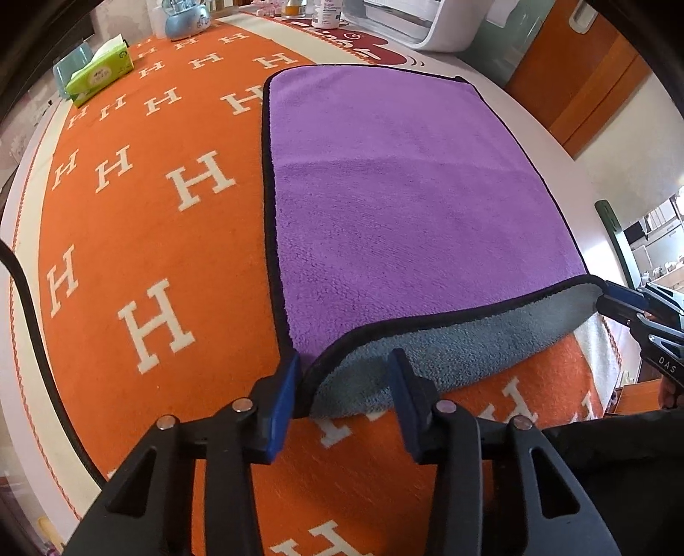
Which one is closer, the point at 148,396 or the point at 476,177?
the point at 148,396

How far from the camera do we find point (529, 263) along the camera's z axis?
16.9 cm

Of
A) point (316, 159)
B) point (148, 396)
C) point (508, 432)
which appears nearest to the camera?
point (508, 432)

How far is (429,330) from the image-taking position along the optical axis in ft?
0.421

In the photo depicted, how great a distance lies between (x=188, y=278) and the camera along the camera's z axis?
13.8cm

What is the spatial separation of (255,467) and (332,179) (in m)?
0.182

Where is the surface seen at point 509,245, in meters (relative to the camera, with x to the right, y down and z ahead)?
(0.131, -0.035, 0.171)

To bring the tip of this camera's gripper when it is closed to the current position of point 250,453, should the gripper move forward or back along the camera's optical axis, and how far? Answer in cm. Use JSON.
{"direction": "back", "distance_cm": 6.8}

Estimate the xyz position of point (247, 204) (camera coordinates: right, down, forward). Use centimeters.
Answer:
(-6.0, -5.6, 15.8)

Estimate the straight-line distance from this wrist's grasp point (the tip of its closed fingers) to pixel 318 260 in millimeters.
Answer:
55

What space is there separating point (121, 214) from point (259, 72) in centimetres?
21.8

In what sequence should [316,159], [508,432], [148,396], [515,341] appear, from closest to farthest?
[508,432], [148,396], [515,341], [316,159]

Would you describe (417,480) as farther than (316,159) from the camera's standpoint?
No

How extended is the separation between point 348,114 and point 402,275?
0.152 m

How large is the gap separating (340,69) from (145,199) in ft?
0.801

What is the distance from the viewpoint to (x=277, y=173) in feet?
0.532

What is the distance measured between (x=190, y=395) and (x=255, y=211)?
117 mm

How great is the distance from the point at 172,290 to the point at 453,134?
26.8 centimetres

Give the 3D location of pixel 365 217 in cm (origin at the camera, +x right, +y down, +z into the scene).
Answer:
(1.5, -4.5, 15.9)

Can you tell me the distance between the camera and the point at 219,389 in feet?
0.401

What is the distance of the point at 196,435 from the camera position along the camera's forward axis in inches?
2.57

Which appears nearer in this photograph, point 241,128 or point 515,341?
point 515,341

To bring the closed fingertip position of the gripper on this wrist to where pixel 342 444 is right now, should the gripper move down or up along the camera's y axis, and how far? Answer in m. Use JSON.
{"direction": "down", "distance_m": 0.047}

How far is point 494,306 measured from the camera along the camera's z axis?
0.142m

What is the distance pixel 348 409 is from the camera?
0.118m

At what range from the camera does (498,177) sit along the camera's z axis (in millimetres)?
196

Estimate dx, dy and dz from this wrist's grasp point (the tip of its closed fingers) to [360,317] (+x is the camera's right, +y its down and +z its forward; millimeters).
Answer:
(11, -20, 8)
